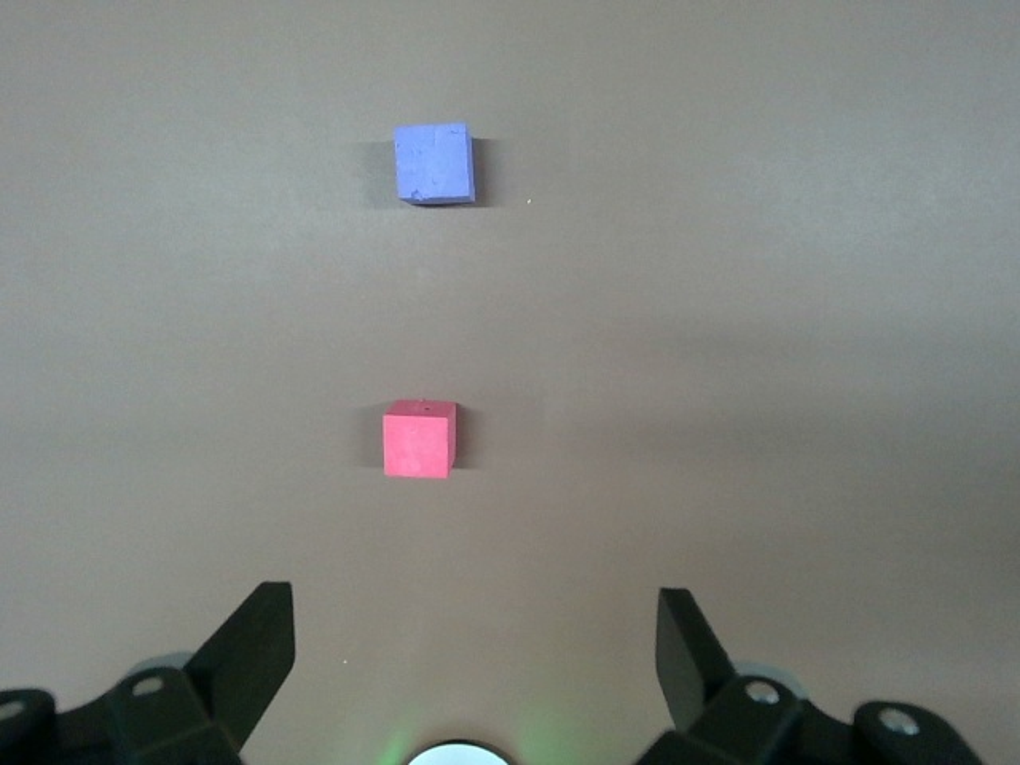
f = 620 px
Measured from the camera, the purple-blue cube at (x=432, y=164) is 51.6cm away.
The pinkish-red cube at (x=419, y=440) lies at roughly 56.7cm from the camera.
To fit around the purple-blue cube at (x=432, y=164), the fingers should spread 6.7cm.
